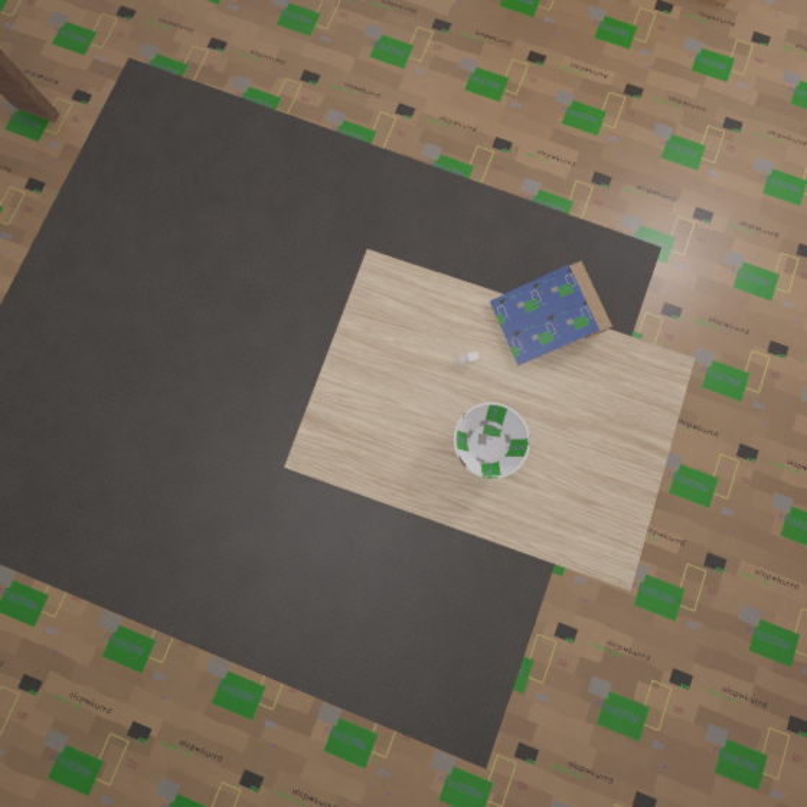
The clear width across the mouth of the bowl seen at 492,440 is 4.2 in.
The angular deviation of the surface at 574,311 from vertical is 76 deg.
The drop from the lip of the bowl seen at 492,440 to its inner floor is 1.7 in.
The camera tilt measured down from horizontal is 81 deg.
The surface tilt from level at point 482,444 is 0 deg.
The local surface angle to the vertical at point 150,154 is 90 deg.
